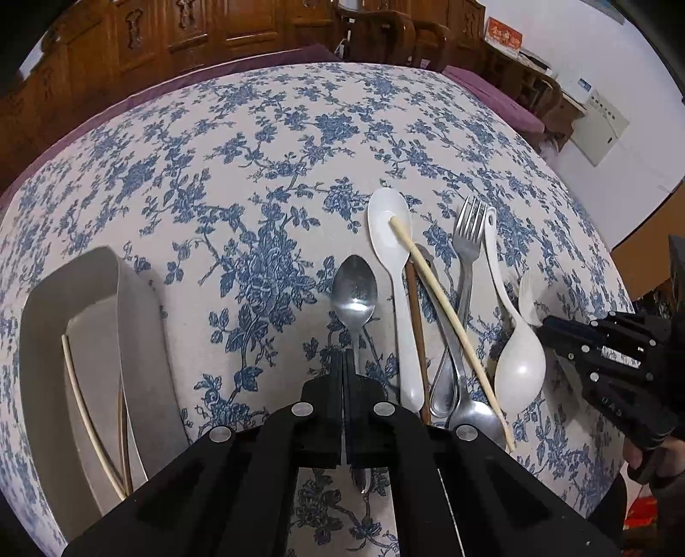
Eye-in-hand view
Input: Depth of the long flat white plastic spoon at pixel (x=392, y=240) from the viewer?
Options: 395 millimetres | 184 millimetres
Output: 184 millimetres
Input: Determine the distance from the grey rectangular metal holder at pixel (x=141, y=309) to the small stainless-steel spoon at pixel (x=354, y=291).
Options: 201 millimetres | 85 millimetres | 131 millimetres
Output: 131 millimetres
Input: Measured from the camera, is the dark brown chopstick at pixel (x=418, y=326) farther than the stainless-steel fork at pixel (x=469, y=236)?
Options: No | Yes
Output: No
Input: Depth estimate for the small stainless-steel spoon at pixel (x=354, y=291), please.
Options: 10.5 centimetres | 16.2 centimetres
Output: 16.2 centimetres
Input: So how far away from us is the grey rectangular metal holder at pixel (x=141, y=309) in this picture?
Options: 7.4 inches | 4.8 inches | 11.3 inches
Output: 4.8 inches
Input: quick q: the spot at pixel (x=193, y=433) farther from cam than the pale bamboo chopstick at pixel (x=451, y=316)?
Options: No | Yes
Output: No
